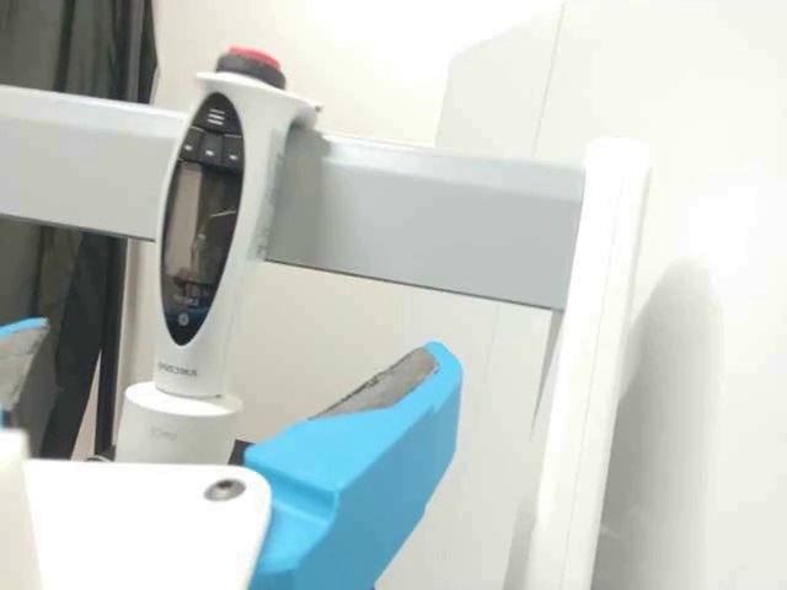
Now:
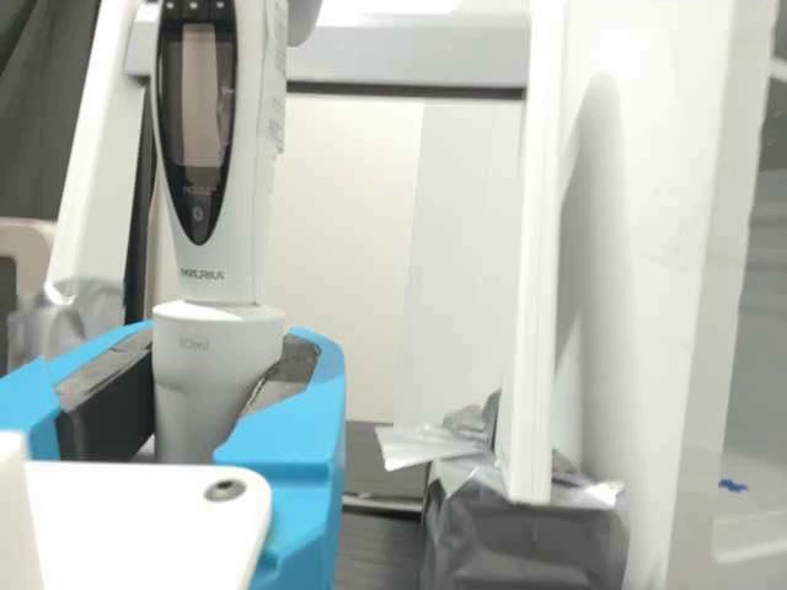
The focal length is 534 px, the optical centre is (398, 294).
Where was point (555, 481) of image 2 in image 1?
out of view
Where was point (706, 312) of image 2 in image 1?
out of view
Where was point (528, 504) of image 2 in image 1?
out of view
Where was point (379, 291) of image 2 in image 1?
[383, 297]
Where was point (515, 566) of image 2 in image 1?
out of view
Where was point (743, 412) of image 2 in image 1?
out of view
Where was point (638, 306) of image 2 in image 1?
out of view
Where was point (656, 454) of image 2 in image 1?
out of view
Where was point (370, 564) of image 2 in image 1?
out of view
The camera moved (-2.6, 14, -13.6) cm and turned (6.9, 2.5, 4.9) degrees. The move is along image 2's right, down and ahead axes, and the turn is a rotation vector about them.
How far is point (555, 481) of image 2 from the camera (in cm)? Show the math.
Match in image 1: out of view, so can't triangulate
Estimated depth ≈ 30.2 cm
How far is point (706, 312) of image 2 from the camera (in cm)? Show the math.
Match in image 1: out of view, so can't triangulate
Estimated depth ≈ 28.0 cm
